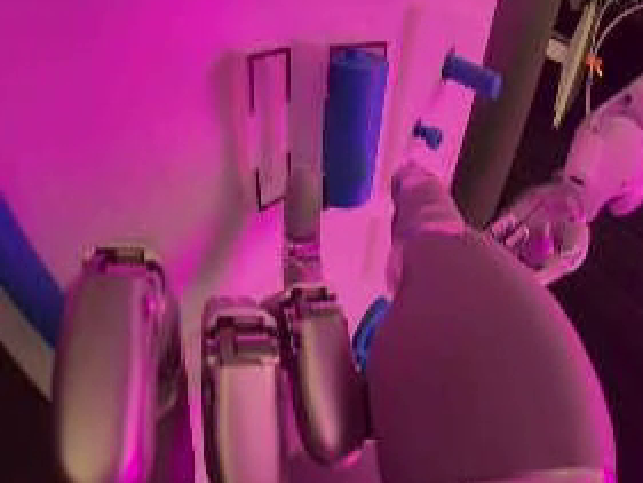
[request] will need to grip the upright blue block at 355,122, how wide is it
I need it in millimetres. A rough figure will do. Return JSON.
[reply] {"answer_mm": 25}
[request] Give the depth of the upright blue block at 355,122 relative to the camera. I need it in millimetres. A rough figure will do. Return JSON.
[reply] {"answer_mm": 130}
